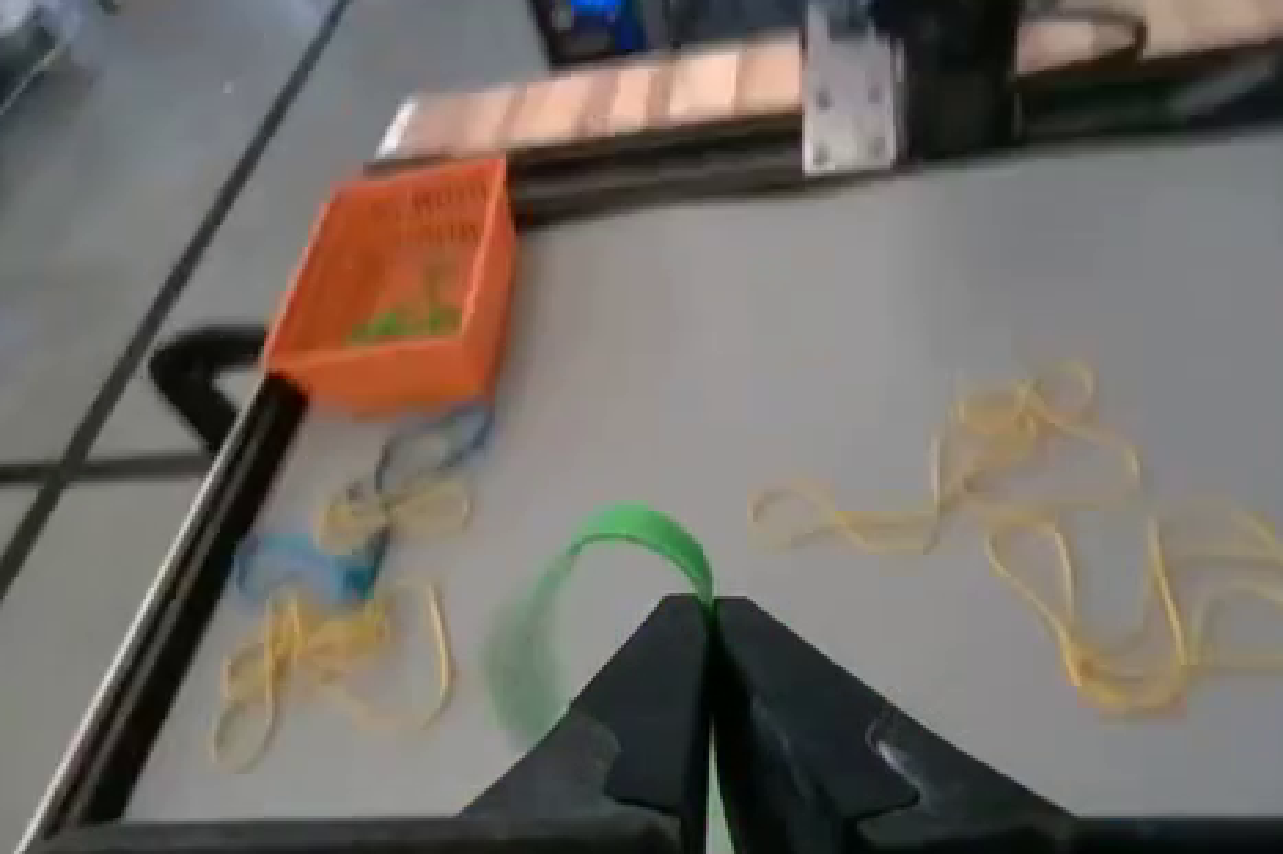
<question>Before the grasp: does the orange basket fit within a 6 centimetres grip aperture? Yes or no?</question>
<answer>No</answer>
